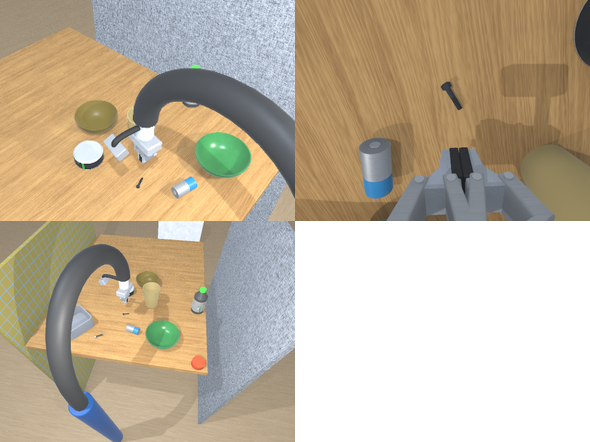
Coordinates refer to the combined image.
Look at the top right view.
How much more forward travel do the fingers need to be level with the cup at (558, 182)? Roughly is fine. 4 cm
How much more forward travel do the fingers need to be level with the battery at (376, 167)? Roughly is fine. 7 cm
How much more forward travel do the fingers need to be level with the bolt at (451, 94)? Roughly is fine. 9 cm
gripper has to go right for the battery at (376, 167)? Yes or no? No
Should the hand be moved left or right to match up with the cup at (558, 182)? Right
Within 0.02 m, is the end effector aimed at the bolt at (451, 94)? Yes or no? Yes
